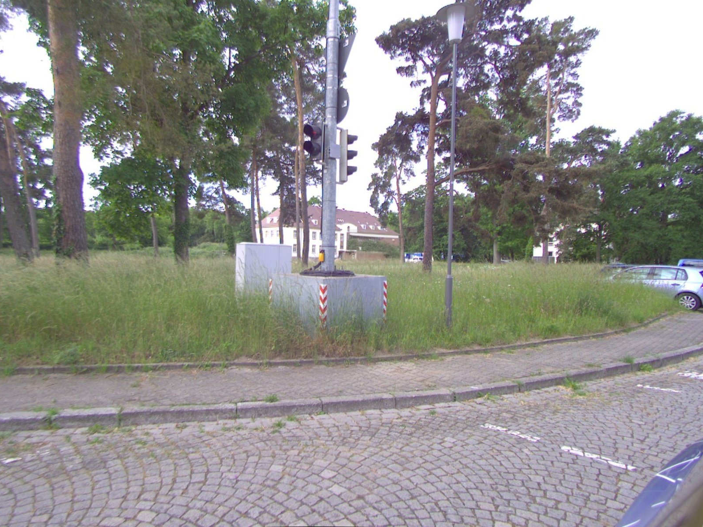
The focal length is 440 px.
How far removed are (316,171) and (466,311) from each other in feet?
173

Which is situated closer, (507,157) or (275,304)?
(275,304)

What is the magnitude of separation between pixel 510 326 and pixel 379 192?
66293mm

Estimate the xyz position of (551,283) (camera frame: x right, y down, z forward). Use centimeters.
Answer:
(454, 42, 1034)

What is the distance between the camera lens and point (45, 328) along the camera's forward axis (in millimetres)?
5418

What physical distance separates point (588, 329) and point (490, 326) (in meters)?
2.51

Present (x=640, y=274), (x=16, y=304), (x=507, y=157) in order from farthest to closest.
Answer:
1. (x=507, y=157)
2. (x=640, y=274)
3. (x=16, y=304)

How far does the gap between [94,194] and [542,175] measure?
1700 cm

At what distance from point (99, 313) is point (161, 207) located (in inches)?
591

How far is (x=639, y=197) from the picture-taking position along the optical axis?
68496 millimetres

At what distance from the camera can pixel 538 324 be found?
8.41 metres

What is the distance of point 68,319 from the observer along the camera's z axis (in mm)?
5515

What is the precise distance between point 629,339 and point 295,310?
642cm

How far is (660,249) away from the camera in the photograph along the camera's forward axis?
77.6 m

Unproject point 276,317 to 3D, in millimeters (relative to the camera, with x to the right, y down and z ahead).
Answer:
(-1098, 760, 6310)

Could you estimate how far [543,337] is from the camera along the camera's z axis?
7.90m

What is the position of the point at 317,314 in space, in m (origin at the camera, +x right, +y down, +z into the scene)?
(-0.50, 0.70, 6.19)

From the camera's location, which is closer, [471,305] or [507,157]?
[471,305]

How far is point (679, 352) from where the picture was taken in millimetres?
7624

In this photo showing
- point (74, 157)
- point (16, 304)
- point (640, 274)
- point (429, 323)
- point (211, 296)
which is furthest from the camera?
point (640, 274)

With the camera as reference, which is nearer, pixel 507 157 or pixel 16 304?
pixel 16 304

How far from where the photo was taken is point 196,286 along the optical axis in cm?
658

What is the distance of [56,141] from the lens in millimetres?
9262
